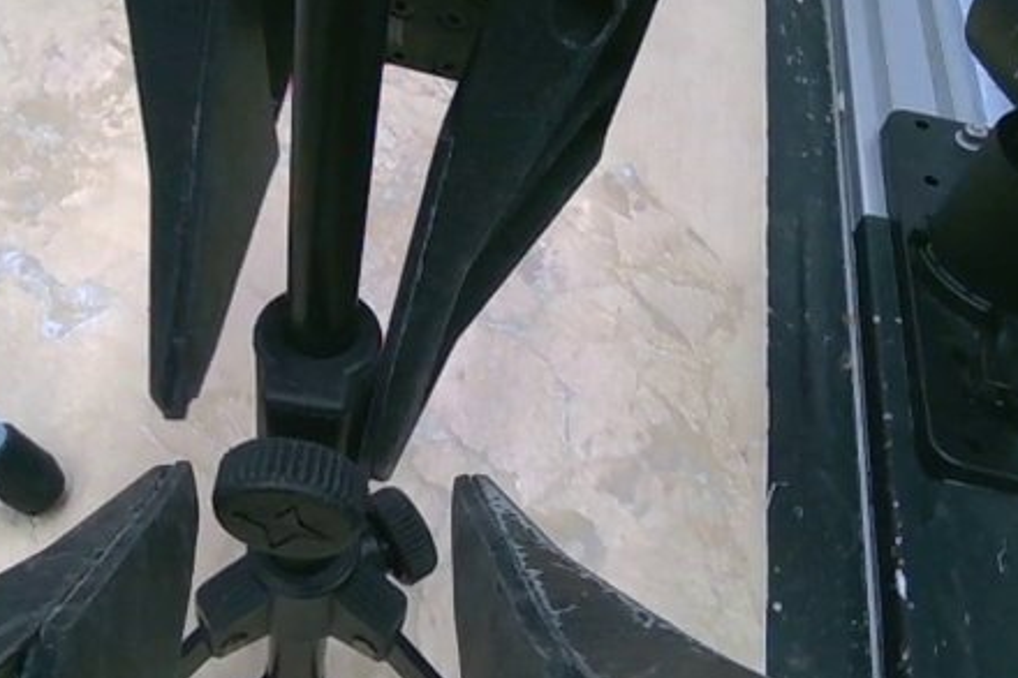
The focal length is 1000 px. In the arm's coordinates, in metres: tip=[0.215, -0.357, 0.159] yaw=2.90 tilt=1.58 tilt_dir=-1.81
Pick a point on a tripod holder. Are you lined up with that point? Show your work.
Tripod holder: pixel (301, 510)
Going straight down, the gripper lands at: (322, 493)
Gap right in the image ≈ -0.003 m
Gap up in the image ≈ -0.005 m
Image right, in the arm's axes = (cos(yaw), sin(yaw)) = (cos(2.90), sin(2.90)) = (-0.971, 0.239)
Image up, in the arm's axes = (-sin(yaw), cos(yaw)) = (-0.239, -0.971)
Move = gap right * image right + gap up * image up = -0.003 * (-0.971, 0.239) + (-0.005) * (-0.239, -0.971) = (0.004, 0.004) m
New position = tip + move = (0.215, -0.357) + (0.004, 0.004) = (0.219, -0.353) m
Distance to move = sqrt(0.004^2 + 0.004^2) = 0.006 m
Lined up (within 0.02 m)? 0.006 < 0.02, so yes
